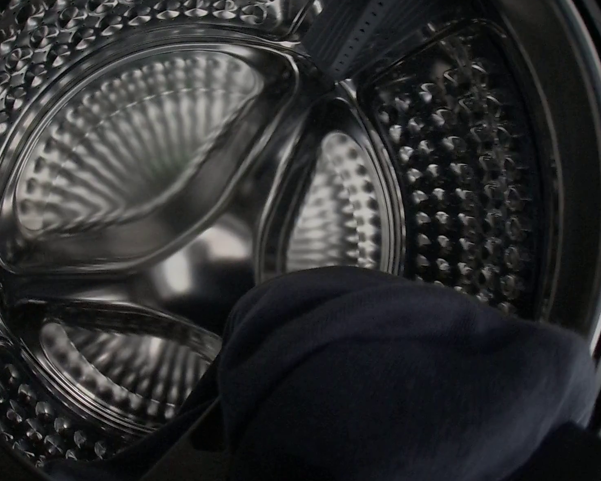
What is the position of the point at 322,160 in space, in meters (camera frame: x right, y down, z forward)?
(0.024, -0.086, 0.223)

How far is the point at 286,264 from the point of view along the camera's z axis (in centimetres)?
19.0

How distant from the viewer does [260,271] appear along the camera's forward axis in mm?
173

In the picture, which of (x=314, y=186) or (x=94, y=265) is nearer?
(x=94, y=265)

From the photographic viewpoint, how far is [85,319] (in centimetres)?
12.8

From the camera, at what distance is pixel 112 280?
5.14 inches

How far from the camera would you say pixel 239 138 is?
0.568 feet

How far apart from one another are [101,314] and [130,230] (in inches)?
3.36

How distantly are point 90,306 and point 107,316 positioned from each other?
0.060ft

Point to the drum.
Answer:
[128, 153]

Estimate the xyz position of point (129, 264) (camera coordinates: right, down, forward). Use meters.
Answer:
(-0.134, 0.017, 0.134)

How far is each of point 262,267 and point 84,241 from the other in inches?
6.21

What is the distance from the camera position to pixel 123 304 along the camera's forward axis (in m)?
0.137

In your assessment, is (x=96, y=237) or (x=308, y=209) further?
(x=308, y=209)

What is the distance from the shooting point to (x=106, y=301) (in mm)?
131

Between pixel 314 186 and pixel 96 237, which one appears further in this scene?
pixel 314 186

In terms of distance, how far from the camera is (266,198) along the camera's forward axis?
179mm
